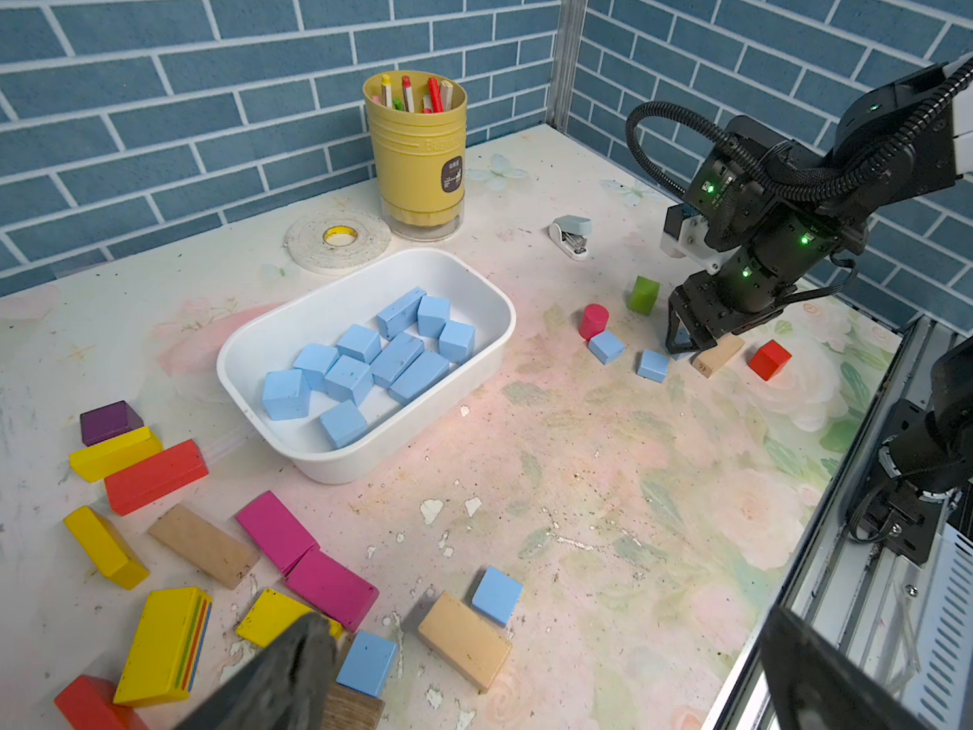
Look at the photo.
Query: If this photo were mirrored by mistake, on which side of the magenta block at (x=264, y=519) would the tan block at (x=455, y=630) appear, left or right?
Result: Left.
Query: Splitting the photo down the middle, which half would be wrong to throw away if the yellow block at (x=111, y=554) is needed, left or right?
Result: Left.
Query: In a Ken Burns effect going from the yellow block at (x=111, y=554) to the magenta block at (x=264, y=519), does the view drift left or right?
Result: Right.
